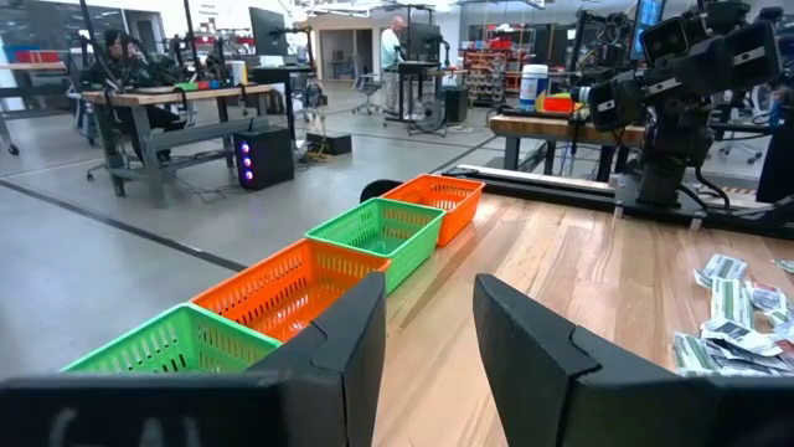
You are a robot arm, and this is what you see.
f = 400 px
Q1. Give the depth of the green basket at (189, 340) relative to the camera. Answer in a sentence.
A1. It's 32.2 centimeters away.

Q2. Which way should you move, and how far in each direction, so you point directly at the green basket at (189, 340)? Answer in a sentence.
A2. I'd say 18.1 centimeters to the left and 14.1 centimeters down.

